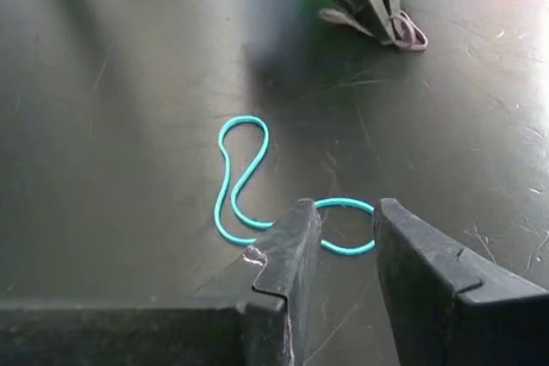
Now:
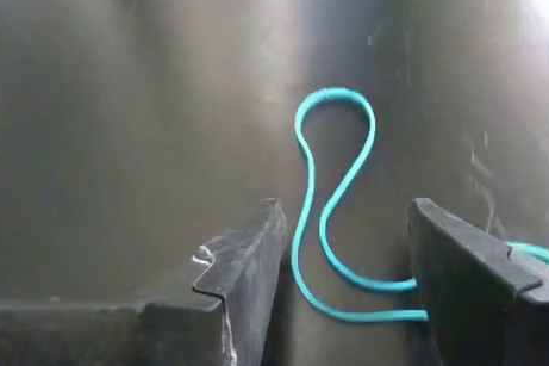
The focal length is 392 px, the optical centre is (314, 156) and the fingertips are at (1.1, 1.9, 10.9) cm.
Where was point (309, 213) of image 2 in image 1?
[225, 191]
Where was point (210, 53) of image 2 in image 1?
[160, 94]
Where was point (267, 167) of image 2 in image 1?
[200, 167]
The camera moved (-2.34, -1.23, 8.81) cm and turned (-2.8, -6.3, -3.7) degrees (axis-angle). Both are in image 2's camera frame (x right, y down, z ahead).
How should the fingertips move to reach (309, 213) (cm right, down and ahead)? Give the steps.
In image 1: (225, 191)
Lens distortion: small
Without the rotation = (225, 191) rotated by (2.8, 6.3, 3.7) degrees = (268, 167)
Parallax in y = 167 - 213 = -46 px
Pixels from centre = 167 - 156 = 11 px
Depth = (focal length * move down - pixels from centre * move ahead) / parallax = (392 * (-1.23) - 11 * 8.81) / (-46) = (-482.16 - 96.91) / (-46) = -579.07 / (-46) = 12.6 cm
Right of the camera = (x - centre x) * depth / focal length = (309 - 314) * 12.6 / 392 = -0.2 cm
Down from the camera = (y - centre y) * depth / focal length = (213 - 156) * 12.6 / 392 = 1.8 cm
From the fingertips = (right, down, depth) - fingertips = (-0.2, 1.8, 12.6) - (1.1, 1.9, 10.9) = (-1.3, -0.1, 1.7) cm
Would the fingertips close on that exact spot? no
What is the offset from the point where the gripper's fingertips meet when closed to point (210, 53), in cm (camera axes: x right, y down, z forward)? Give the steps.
In image 1: (160, 94)
Lens distortion: small, but the parallax is too slight for a reliable depth
Depth: about 17.7 cm
Right of the camera = (x - centre x) * depth / focal length = (210 - 314) * 17.7 / 392 = -4.7 cm
Down from the camera = (y - centre y) * depth / focal length = (53 - 156) * 17.7 / 392 = -4.7 cm
From the fingertips = (right, down, depth) - fingertips = (-4.7, -4.7, 17.7) - (1.1, 1.9, 10.9) = (-5.8, -6.6, 6.8) cm
Would the fingertips close on that exact spot? no
